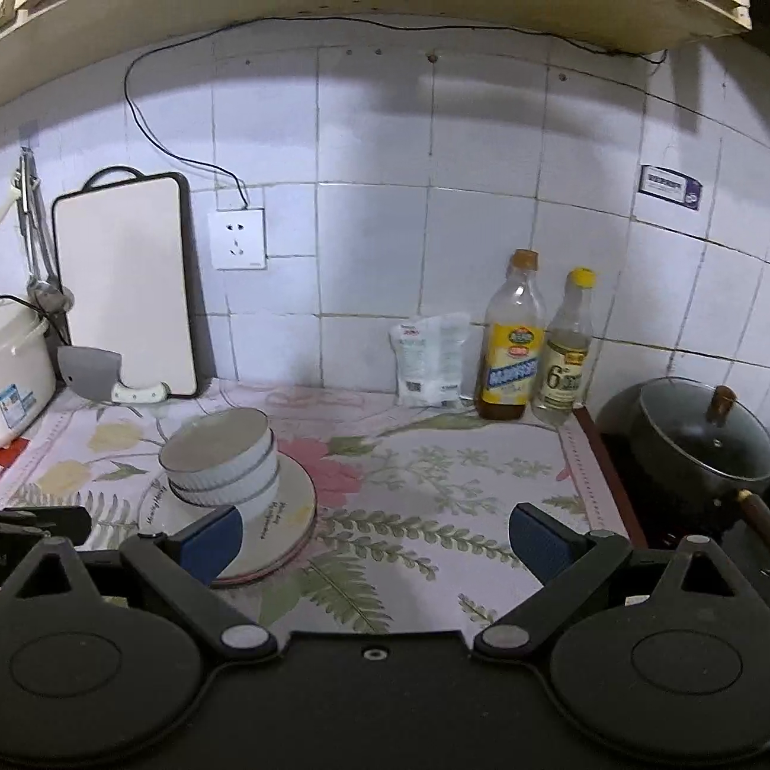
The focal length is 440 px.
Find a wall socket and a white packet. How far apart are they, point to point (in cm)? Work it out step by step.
Wall socket: at (237, 233), depth ≈ 59.3 cm
White packet: at (427, 346), depth ≈ 65.0 cm
Offset in the image plane ≈ 32.7 cm
Depth offset = 65.0 - 59.3 = 5.7 cm
Distance = sqrt(offset in the image plane^2 + depth offset^2) = sqrt(32.7^2 + 5.7^2) = 33.2 cm
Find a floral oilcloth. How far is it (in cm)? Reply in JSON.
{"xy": [417, 490], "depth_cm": 55.4}
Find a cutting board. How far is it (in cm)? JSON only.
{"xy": [121, 241], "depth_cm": 57.9}
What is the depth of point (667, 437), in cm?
48.7
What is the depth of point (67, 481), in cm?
52.9
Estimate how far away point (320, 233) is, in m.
0.60
